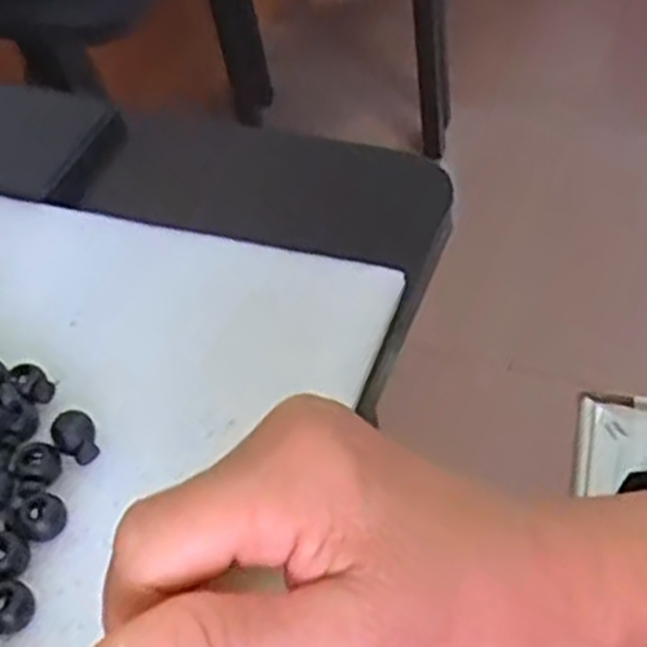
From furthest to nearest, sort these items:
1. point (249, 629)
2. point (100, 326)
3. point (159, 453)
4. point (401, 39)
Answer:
point (401, 39), point (100, 326), point (159, 453), point (249, 629)

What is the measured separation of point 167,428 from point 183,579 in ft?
0.368

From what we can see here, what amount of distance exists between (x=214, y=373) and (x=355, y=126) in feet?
4.262

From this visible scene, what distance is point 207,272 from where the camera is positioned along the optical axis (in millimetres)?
387

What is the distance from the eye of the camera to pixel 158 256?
0.394 meters

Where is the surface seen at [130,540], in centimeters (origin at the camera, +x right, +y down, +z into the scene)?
(-4.7, 5.3, 22.9)

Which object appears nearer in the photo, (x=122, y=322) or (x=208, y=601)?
(x=208, y=601)

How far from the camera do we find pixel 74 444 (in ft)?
1.063

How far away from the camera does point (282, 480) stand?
0.219 metres

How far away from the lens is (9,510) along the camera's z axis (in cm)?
31.2

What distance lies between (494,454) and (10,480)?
43.68 inches

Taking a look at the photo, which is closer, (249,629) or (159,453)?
(249,629)

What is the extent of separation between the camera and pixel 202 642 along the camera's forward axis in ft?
0.698

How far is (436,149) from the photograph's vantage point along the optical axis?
4.790ft

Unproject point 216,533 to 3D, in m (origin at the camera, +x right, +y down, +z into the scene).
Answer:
(-0.026, 0.050, 0.224)

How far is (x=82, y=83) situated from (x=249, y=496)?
0.470m

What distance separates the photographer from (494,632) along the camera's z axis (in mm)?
228

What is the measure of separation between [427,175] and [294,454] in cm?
21.7

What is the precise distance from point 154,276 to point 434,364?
947 millimetres

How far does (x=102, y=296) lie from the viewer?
382mm

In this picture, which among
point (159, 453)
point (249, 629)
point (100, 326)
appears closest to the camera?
point (249, 629)

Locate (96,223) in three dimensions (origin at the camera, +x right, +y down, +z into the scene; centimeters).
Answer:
(-10.2, -4.5, 41.0)

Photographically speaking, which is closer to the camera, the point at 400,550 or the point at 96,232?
the point at 400,550
